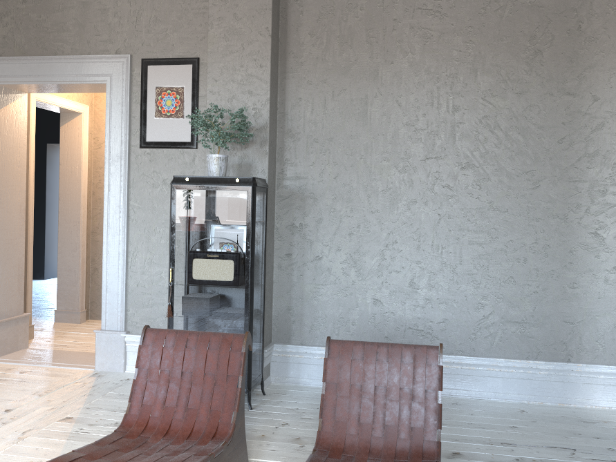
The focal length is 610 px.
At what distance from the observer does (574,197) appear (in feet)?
13.2

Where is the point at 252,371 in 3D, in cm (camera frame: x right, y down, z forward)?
(-35, 90, 395)

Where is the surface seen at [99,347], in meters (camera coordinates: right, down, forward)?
(-1.58, 0.89, 4.73)

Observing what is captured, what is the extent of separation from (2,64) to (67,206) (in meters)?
1.98

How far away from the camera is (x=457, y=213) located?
4193 mm

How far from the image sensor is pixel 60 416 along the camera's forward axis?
3738 millimetres

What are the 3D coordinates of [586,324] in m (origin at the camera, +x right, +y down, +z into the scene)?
(1.86, 0.62, 4.04)

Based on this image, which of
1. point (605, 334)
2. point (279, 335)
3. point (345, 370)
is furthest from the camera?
point (279, 335)

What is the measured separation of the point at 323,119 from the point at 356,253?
39.1 inches

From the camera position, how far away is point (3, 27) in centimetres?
487

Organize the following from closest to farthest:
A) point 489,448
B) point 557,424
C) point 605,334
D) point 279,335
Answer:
1. point 489,448
2. point 557,424
3. point 605,334
4. point 279,335

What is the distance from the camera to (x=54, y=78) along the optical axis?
4.77 meters

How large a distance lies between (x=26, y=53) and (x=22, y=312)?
215cm

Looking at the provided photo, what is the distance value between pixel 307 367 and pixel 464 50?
2.49 metres

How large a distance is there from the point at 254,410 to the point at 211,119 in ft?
6.56

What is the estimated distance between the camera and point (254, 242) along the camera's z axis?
388cm

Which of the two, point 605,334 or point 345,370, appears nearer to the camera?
point 345,370

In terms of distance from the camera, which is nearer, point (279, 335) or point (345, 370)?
point (345, 370)

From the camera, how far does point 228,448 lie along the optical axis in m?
2.55

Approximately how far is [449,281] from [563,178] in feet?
3.39

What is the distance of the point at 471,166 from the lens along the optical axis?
4167 mm

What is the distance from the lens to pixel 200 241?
12.9 ft
